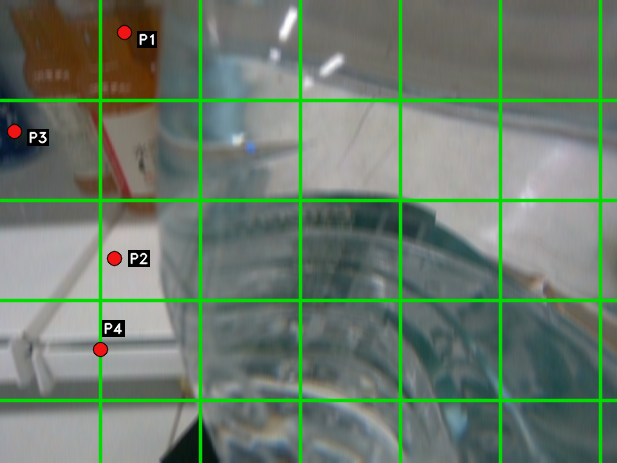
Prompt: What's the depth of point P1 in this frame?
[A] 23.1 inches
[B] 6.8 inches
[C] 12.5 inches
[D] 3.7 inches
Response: C

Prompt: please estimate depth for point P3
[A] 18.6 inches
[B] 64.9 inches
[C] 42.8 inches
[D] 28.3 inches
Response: A

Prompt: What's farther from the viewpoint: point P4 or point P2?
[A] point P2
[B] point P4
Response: A

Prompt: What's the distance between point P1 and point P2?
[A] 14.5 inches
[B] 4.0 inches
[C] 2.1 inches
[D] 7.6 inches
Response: D

